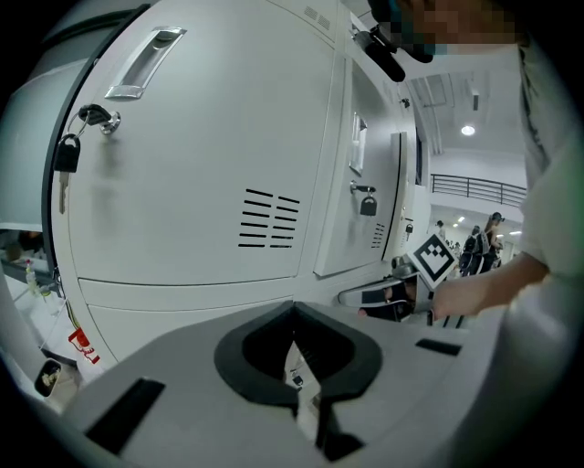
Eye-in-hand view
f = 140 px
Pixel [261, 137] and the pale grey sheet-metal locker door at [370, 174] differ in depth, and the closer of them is pixel [261, 137].
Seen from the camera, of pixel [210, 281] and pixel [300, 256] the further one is pixel [300, 256].
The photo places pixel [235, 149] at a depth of 111 millimetres.
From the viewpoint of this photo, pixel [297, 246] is 176 millimetres away.
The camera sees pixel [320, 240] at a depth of 200 millimetres.
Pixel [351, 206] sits 206 millimetres from the camera.
